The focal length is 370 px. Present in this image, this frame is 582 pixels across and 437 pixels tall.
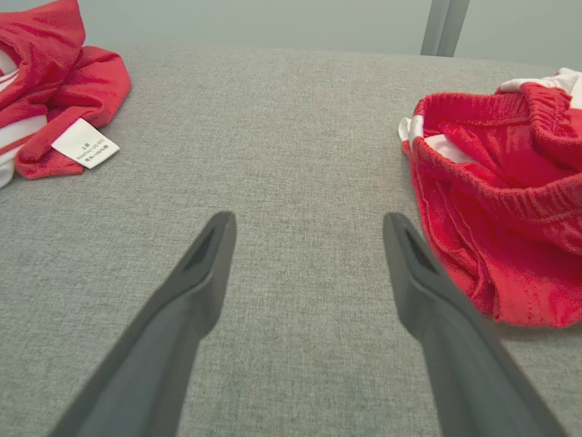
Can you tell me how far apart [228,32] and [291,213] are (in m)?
0.567

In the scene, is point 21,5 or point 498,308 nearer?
point 498,308

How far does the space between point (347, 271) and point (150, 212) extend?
109 millimetres

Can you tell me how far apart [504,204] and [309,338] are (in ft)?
0.321

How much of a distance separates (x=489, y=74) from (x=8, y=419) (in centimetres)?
40.0

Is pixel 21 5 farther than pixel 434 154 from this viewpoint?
Yes

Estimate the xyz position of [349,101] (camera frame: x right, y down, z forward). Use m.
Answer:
(0.046, -0.092, 0.288)

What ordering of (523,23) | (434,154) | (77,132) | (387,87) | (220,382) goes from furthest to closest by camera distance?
(523,23)
(387,87)
(77,132)
(434,154)
(220,382)

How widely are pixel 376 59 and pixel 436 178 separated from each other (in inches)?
8.46

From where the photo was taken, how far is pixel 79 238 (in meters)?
0.190

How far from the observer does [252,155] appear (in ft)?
0.776

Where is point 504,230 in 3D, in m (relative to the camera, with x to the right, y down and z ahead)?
(0.099, 0.006, 0.171)

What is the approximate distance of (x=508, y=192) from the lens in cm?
14.9

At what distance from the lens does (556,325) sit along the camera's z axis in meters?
0.144

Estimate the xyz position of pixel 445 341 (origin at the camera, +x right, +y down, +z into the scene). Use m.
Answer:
(0.031, 0.024, 0.074)

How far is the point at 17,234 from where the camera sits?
192 mm

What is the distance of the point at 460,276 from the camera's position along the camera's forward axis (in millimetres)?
168

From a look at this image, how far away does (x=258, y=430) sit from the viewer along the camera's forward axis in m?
0.136

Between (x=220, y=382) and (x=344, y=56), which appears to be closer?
(x=220, y=382)

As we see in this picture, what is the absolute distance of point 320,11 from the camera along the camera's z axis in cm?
62.1

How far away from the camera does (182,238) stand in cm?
19.0

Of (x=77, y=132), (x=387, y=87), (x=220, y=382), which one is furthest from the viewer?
(x=387, y=87)

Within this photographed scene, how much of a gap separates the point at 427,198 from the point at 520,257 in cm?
5.1
